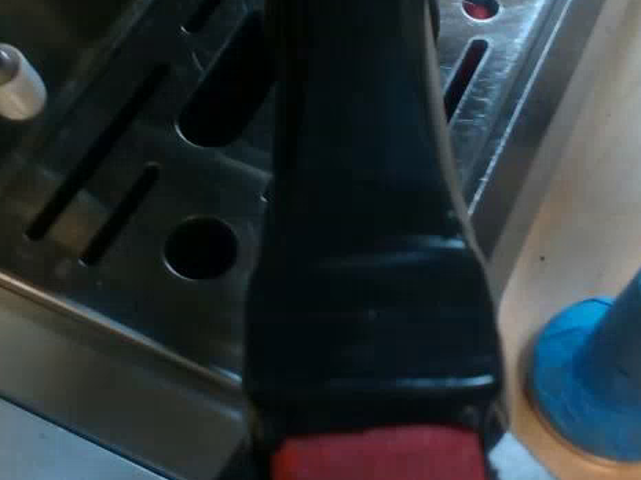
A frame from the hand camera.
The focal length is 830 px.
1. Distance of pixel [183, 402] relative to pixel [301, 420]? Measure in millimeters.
117
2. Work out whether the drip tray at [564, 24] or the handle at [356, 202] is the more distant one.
drip tray
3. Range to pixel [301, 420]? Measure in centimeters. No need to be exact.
8
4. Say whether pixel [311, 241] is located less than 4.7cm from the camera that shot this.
no
